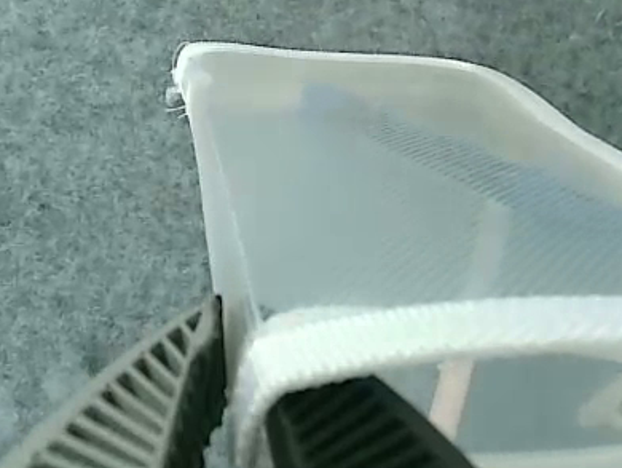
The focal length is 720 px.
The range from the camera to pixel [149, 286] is 0.273 m.
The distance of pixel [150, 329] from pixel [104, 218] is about 0.046 m.
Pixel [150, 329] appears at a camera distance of 0.272 m.
